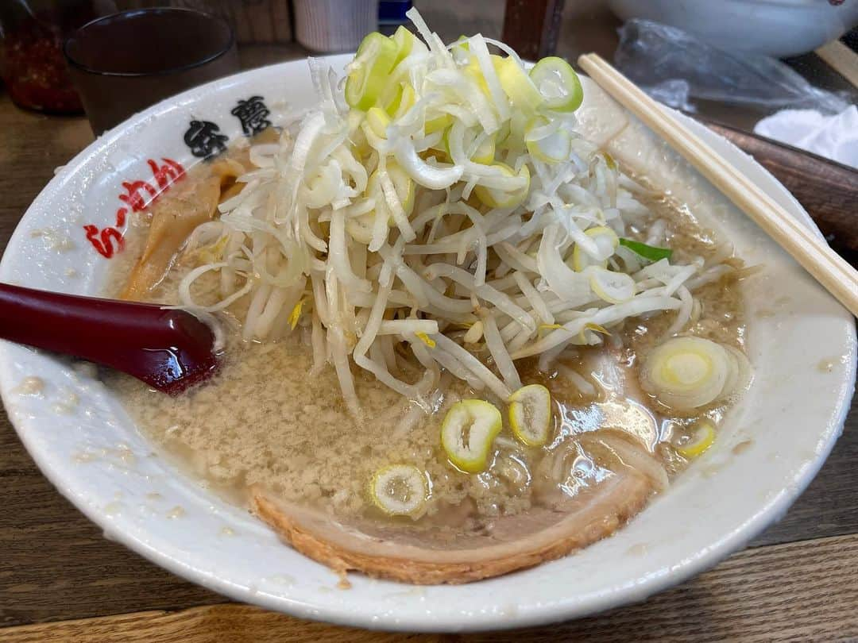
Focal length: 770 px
<question>Between the dark glass tumbler at (146, 59) and the bean sprout pile at (441, 224), which is at greater depth? Tell me briefly.</question>
<answer>Looks like the dark glass tumbler.</answer>
<question>Which object has the greater depth, the sliced scallion round at (687, 372) or the chashu pork slice at (454, 545)? Tell me briefly.</question>
<answer>Looks like the sliced scallion round.</answer>
<question>How far are the bean sprout pile at (441, 224) and pixel (419, 413) from each other? A rough figure will do. Tell me briefly.</question>
<answer>About 5 cm, straight-line.</answer>
<question>Next, the distance between the sliced scallion round at (687, 372) and the dark glass tumbler at (146, 59). A rough figure will do. Tell me briefly.</question>
<answer>Straight line: 24 cm.</answer>
<question>Camera-to-pixel (547, 128) range? A rough figure will do. Tell me briefly.</question>
<answer>Around 19 cm.</answer>
<question>Is pixel (106, 179) farther from the camera than pixel (419, 413), or is it the other way around? Answer in a sentence.</question>
<answer>Pixel (106, 179) is further.</answer>
<question>What is the distance between the camera and pixel (539, 287)? A rough figure will do. Tell me briefly.</question>
<answer>Somewhere near 20 cm.</answer>
